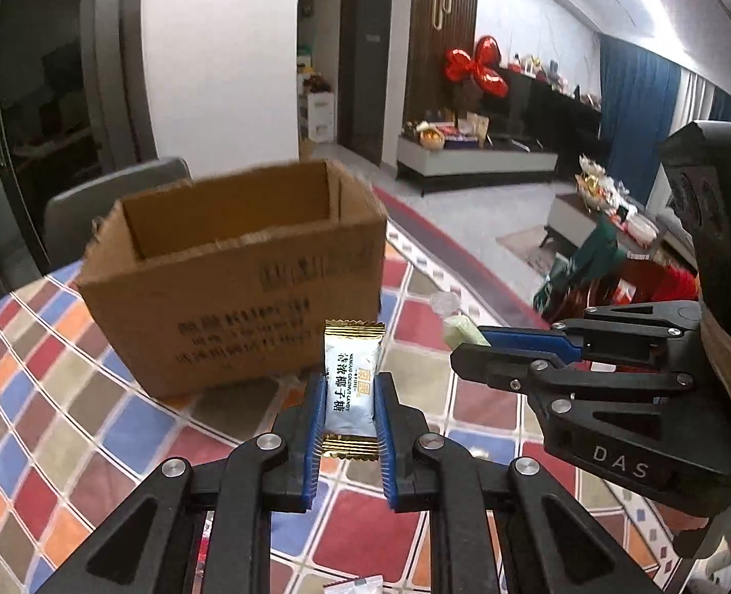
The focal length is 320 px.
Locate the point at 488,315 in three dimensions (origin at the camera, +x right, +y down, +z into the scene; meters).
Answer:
(0.150, 0.022, 0.364)

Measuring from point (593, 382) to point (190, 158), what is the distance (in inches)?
52.76

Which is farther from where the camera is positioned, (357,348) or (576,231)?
(576,231)

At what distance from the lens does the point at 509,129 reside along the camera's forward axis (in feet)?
8.405

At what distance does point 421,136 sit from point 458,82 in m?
0.679

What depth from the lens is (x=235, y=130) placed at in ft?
3.448

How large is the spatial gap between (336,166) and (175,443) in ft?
0.993

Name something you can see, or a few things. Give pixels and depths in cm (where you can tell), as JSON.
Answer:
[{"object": "open cardboard box", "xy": [235, 272], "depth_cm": 19.0}, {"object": "table", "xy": [44, 415]}, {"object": "white coconut candy packet", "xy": [351, 390], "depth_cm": 11.7}, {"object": "green candy", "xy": [463, 332], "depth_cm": 14.5}]

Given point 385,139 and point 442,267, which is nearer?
point 442,267

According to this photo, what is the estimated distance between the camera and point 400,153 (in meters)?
2.286

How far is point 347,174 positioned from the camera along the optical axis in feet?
0.911

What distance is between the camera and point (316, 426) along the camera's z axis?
0.288 ft

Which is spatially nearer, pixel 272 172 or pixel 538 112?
pixel 272 172

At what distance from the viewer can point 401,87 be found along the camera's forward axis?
6.655 ft

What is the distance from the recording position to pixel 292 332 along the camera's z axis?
248 mm

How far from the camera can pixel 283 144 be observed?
1.195m

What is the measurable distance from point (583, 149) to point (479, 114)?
71.10 inches

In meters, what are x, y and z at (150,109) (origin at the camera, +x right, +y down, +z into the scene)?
(-0.775, -0.698, 0.803)
